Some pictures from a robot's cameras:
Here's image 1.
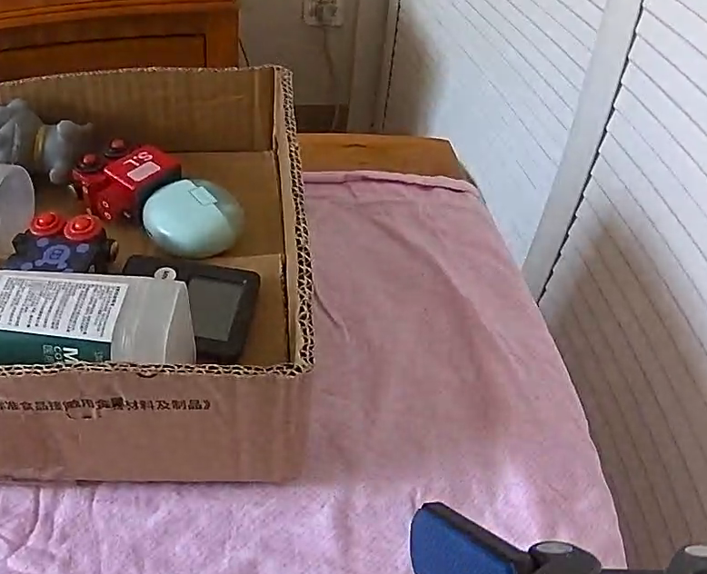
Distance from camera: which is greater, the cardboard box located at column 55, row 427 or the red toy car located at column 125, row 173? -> the red toy car
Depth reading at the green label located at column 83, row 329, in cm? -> 23.4 cm
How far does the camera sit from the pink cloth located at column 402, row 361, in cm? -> 34.3 cm
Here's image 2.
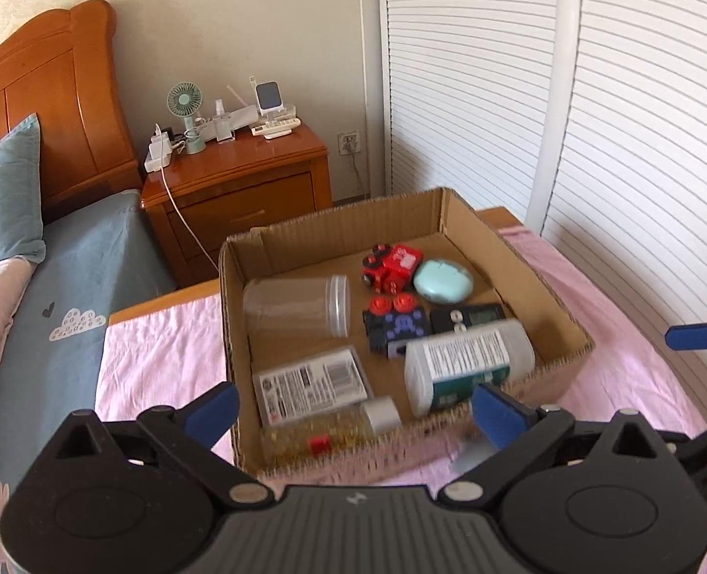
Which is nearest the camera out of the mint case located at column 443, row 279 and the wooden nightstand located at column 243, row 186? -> the mint case
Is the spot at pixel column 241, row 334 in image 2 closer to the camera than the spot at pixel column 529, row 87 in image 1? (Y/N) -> Y
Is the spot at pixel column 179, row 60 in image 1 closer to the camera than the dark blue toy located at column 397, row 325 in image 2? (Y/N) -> N
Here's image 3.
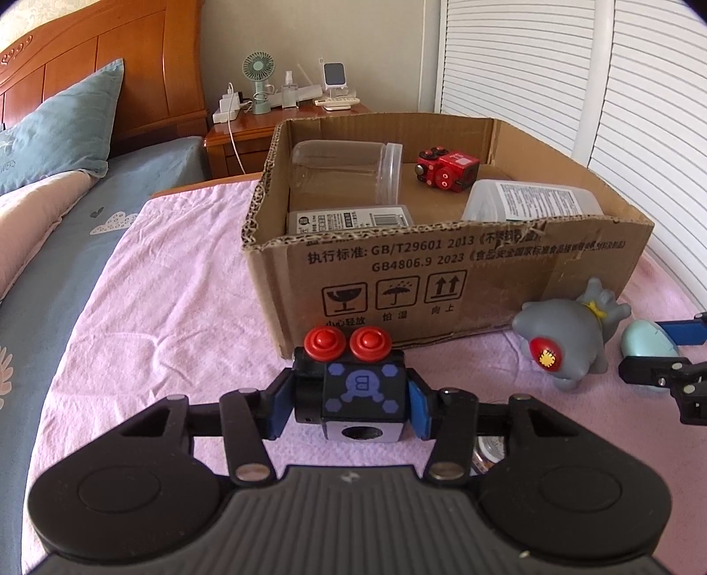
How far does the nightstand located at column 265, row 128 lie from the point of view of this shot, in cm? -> 74.8 cm
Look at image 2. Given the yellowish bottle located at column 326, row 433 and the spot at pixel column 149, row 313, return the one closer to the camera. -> the yellowish bottle located at column 326, row 433
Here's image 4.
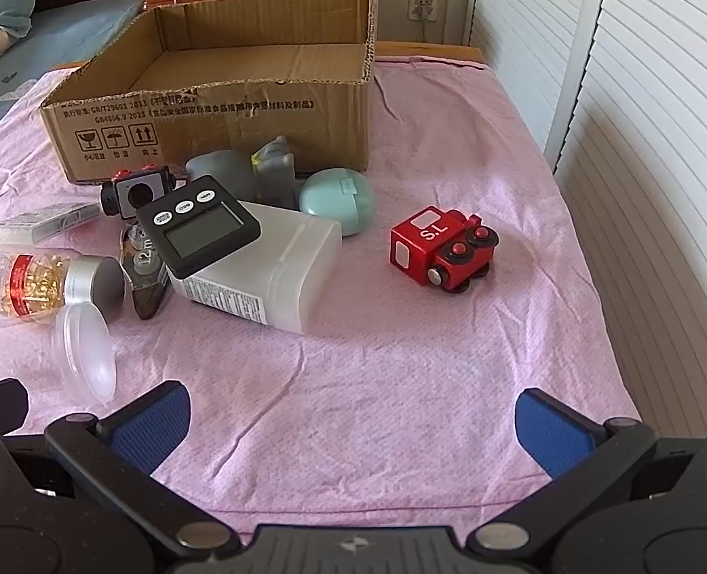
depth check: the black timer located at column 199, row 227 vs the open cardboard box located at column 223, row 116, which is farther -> the open cardboard box
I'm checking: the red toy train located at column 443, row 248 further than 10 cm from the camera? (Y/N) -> Y
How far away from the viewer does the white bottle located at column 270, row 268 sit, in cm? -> 25.6 cm
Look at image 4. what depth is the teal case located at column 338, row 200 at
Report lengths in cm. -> 32.3 cm
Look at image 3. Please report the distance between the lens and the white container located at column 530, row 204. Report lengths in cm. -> 15.6 cm
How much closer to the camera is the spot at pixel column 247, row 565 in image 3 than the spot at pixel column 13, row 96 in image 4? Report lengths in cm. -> 65.1 cm
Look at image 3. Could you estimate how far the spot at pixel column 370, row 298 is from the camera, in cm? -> 15.1 cm
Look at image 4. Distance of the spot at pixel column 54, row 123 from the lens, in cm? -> 32.6 cm
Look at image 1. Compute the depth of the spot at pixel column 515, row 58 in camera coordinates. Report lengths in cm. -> 83.4 cm
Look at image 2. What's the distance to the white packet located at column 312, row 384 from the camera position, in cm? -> 27.6 cm
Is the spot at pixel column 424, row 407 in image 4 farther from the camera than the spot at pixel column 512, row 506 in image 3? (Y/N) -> Y
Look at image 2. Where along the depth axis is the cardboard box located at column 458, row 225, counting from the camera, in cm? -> 39.0 cm
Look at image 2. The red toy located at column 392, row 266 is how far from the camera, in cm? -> 34.9 cm
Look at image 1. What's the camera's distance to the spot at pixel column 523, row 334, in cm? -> 36.7 cm
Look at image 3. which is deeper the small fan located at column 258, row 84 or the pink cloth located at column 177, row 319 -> the small fan
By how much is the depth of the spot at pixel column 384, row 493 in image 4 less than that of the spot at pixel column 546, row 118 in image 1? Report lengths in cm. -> 55.7 cm
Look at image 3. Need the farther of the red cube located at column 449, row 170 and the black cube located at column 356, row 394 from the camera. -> the red cube
